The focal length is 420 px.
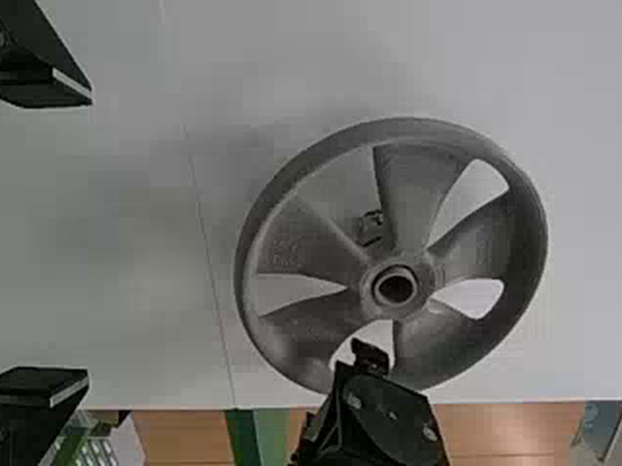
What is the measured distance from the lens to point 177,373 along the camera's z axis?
0.58 m

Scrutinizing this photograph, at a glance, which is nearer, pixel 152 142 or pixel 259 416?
pixel 152 142

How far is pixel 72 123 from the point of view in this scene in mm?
412

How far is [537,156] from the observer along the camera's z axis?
44.3cm

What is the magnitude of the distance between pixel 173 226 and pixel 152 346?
0.19 m

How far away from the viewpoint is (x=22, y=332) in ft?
1.75

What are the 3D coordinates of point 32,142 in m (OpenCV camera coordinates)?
(-0.294, -0.095, 0.419)

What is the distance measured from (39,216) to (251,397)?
14.66 inches

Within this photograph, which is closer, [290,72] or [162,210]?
[290,72]

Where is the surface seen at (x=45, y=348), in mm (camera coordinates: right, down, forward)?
(-365, 159, 548)

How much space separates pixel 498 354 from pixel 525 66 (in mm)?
361

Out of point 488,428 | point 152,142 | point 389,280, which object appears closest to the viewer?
point 389,280

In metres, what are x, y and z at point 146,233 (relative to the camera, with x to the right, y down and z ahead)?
(-0.190, 0.001, 0.473)

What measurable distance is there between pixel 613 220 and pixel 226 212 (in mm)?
425

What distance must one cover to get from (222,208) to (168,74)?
0.15 meters

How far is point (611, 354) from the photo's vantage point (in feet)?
1.88

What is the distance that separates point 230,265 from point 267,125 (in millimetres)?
173

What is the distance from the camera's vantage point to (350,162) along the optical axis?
1.444ft

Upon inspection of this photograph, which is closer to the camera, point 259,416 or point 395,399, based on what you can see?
point 395,399

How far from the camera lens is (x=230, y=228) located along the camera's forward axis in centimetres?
47.3

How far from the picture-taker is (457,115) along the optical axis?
42.2 cm

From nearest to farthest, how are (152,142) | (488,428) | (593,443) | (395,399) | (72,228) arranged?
(395,399) < (152,142) < (72,228) < (488,428) < (593,443)

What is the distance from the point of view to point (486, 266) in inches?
16.79
